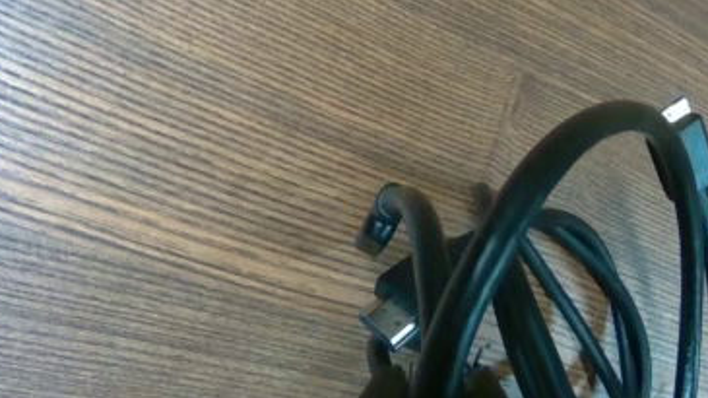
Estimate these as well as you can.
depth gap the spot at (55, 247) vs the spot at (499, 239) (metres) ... 0.08
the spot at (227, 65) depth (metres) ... 0.19
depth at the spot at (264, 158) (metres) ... 0.19
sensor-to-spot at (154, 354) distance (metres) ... 0.18
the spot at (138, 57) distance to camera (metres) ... 0.18
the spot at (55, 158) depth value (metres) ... 0.17
